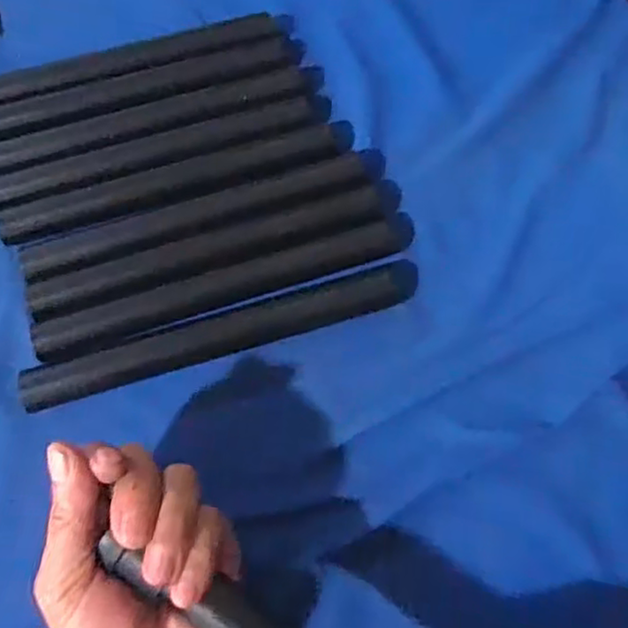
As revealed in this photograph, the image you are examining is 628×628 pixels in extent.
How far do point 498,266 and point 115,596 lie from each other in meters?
0.278

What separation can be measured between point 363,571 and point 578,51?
1.231 feet

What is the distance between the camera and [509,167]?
438 mm

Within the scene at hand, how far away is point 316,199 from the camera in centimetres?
41.9

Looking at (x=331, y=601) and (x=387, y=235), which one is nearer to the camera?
(x=331, y=601)

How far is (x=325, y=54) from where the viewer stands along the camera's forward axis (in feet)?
1.494

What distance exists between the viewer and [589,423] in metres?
0.393

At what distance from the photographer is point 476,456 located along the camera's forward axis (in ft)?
1.267

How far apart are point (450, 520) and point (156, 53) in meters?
0.353

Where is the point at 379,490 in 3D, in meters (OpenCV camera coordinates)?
(0.034, 0.092, 0.378)

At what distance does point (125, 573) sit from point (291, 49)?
34.7 cm

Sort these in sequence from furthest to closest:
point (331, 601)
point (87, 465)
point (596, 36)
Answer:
point (596, 36), point (331, 601), point (87, 465)

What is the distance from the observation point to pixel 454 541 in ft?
1.237

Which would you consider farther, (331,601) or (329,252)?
(329,252)

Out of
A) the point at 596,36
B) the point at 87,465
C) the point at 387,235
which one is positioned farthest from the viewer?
the point at 596,36

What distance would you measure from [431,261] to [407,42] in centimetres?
17.5

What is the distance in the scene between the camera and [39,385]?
1.206 ft

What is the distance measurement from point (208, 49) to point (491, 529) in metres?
0.354

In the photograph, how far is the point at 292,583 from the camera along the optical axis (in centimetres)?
35.9

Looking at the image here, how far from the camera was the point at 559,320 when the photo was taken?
1.343 ft

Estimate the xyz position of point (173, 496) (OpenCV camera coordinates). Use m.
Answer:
(-0.062, 0.077, 0.296)

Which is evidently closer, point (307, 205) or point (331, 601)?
point (331, 601)

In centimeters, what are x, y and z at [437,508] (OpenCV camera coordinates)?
(6.5, 10.1, 38.0)
